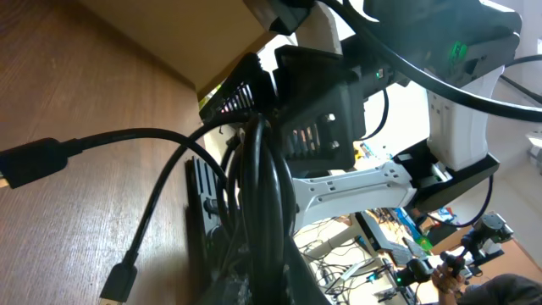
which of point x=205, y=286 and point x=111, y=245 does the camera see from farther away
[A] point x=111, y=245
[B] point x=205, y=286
[B] point x=205, y=286
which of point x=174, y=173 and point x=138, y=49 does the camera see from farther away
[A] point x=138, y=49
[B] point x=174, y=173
[A] point x=138, y=49
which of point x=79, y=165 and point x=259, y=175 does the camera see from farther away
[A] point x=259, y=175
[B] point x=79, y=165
[B] point x=79, y=165
